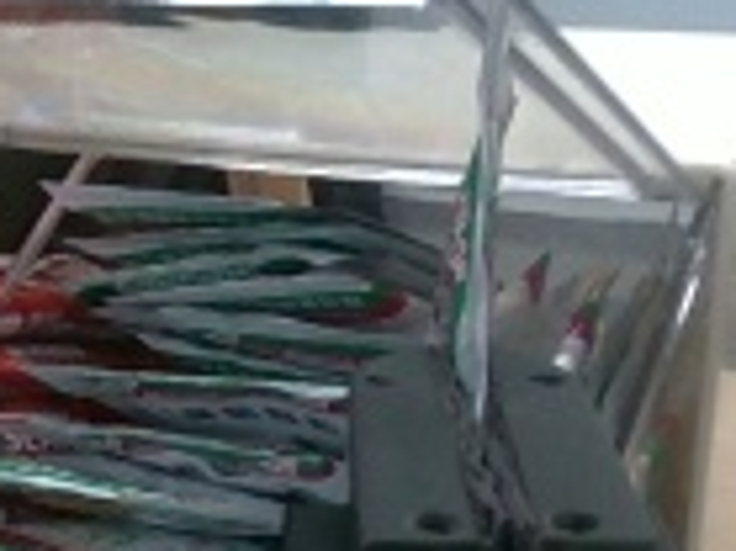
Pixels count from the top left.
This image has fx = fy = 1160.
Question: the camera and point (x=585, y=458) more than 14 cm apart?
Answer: No

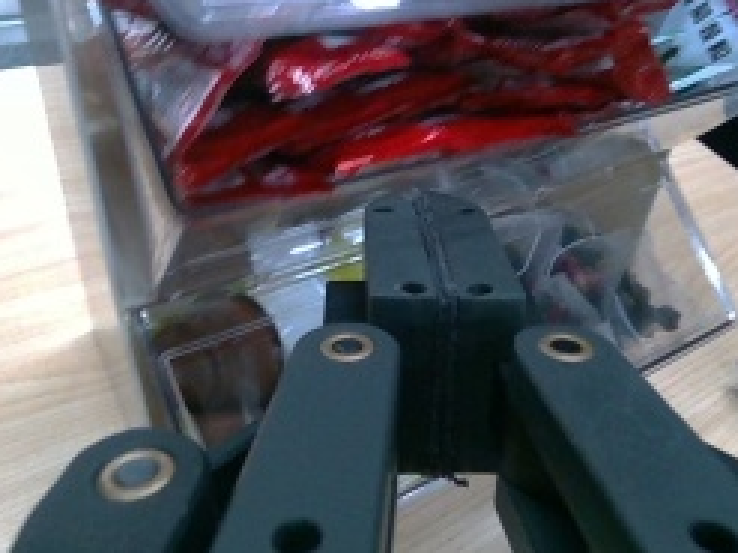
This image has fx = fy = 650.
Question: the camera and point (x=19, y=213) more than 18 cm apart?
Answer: Yes

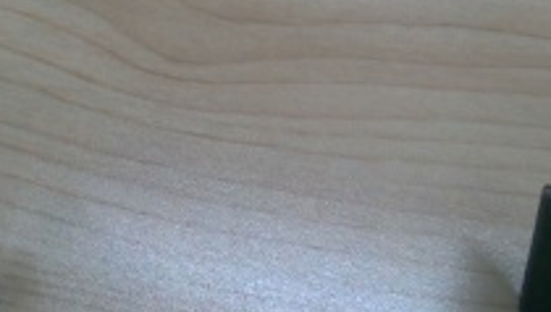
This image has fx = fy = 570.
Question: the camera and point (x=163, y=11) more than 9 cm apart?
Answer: Yes

